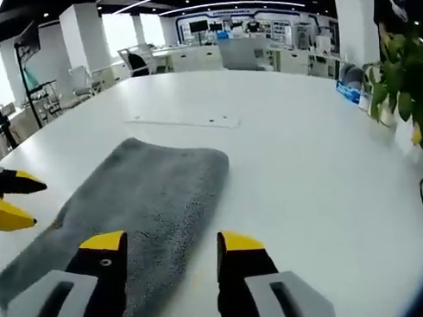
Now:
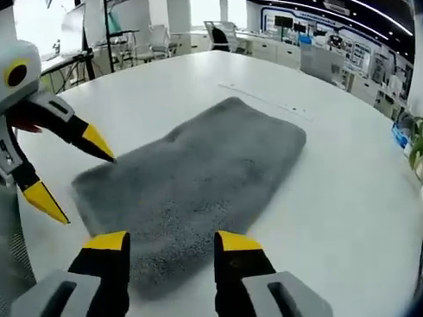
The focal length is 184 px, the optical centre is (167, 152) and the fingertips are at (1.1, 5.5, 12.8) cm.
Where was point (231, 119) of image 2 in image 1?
[127, 170]
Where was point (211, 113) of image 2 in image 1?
[104, 168]
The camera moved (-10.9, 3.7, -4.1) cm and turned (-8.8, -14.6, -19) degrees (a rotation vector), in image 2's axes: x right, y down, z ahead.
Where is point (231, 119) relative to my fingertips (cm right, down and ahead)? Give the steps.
Same point in image 1: (127, 170)
Lens distortion: too large to triangulate
Estimated depth ≈ 32.7 cm
Right of the camera ≈ 12.1 cm
Down from the camera ≈ -6.2 cm
From the fingertips = (right, down, depth) − fingertips = (12.1, -6.2, 32.7) − (1.1, 5.5, 12.8) = (11.0, -11.7, 19.9) cm
Between the fingers? no
